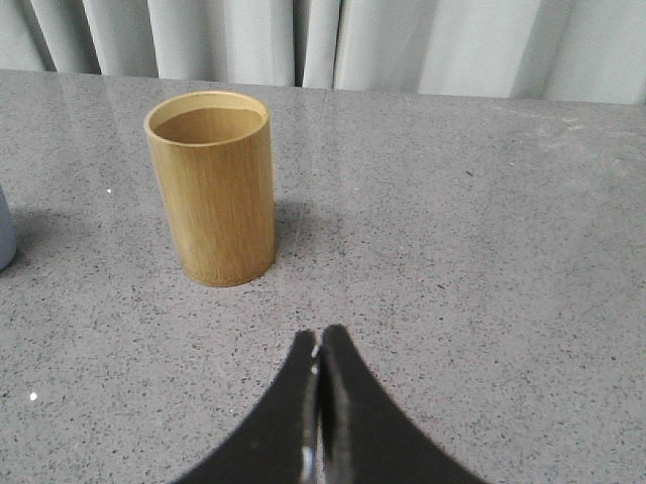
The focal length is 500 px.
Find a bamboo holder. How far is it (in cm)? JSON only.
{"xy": [192, 146], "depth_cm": 30.5}
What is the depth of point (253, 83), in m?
0.69
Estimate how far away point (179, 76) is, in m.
0.69
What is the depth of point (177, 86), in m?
0.67
